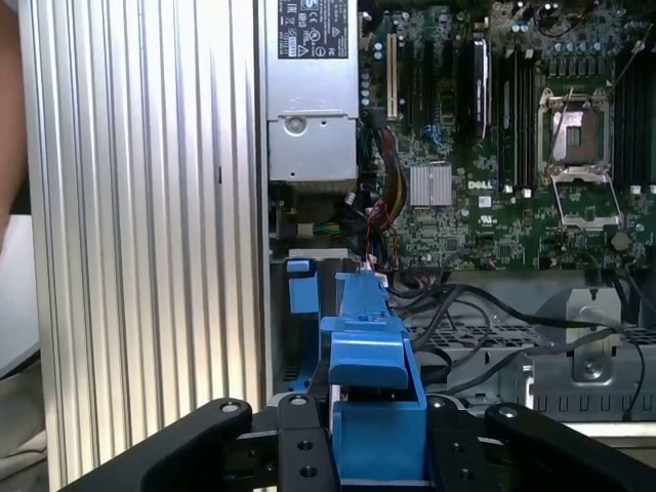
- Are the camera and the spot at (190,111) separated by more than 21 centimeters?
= yes
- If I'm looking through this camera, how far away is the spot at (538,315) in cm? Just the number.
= 40.6
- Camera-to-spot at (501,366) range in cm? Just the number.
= 34.5
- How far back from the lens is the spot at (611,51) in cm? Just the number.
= 42.7
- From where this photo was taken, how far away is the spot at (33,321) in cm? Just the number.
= 50.8
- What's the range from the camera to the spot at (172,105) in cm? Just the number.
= 44.5
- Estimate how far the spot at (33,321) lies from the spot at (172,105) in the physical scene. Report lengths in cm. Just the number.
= 32.7
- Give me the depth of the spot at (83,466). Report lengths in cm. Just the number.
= 45.9
